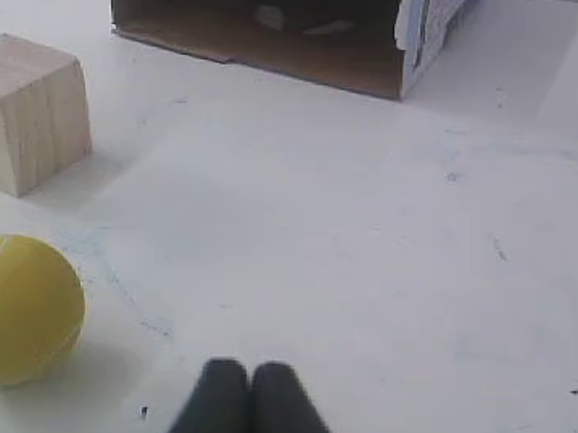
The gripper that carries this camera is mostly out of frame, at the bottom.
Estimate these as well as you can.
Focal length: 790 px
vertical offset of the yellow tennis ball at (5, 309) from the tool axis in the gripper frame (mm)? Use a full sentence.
The up/down offset of the yellow tennis ball at (5, 309) from the tool axis, in the gripper frame, is 72 millimetres down.

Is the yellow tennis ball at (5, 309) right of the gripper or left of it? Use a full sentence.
With the gripper as reference, the yellow tennis ball at (5, 309) sits to the left.

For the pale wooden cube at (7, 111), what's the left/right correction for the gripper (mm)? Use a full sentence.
Lining my fingers up with the pale wooden cube at (7, 111) takes a sideways move of 123 millimetres left.

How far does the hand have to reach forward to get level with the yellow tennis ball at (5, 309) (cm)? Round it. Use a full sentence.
The axial distance from the jaws to the yellow tennis ball at (5, 309) is 17 centimetres.

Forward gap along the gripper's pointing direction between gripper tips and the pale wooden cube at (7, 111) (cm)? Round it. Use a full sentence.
The remaining forward travel before the fingers are even with the pale wooden cube at (7, 111) is 31 centimetres.

